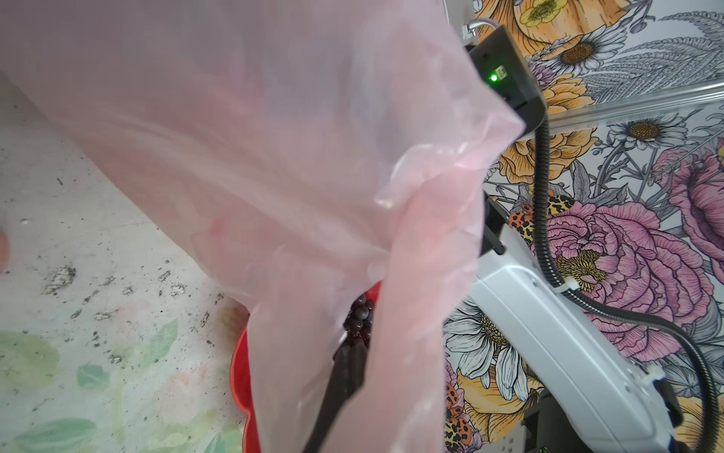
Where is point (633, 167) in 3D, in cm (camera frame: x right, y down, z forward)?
(66.6, -11.1, 60.0)

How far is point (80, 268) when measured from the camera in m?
0.177

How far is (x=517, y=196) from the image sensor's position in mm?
739

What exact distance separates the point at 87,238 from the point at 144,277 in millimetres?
44

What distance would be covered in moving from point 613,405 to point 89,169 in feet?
1.388

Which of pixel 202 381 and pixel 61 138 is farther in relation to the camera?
pixel 202 381

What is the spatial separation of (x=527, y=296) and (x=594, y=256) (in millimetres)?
596

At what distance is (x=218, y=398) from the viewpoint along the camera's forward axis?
245mm

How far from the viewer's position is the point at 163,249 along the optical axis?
21.4 cm

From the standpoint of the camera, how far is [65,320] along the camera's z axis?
0.171m

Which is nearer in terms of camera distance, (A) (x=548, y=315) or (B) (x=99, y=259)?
(B) (x=99, y=259)

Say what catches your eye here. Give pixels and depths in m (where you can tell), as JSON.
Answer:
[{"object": "plate", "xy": [239, 376], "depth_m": 0.216}, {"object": "bag", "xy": [274, 157]}]

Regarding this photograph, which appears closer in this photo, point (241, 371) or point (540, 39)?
point (241, 371)

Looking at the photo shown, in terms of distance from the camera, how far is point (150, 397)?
205 millimetres

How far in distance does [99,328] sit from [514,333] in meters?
0.330

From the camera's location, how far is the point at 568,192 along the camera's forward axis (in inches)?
26.24

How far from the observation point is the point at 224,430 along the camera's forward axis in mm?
249

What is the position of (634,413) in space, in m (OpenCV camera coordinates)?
(0.210, 0.136, 0.190)
